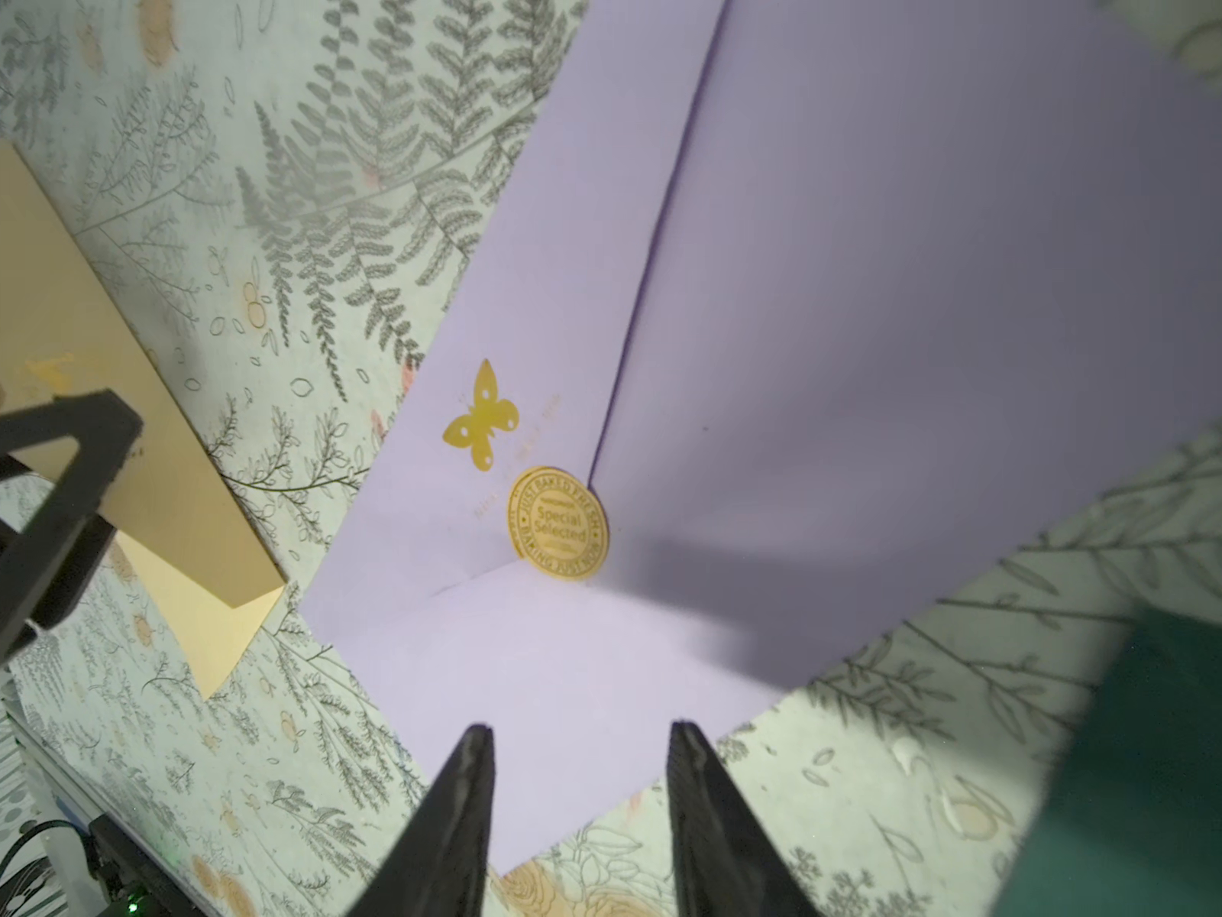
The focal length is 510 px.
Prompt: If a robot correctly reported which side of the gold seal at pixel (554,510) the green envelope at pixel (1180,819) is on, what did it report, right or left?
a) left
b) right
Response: b

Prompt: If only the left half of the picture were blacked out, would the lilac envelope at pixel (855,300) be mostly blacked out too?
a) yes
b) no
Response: b

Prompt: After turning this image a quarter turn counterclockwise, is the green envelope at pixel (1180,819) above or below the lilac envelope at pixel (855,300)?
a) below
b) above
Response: b

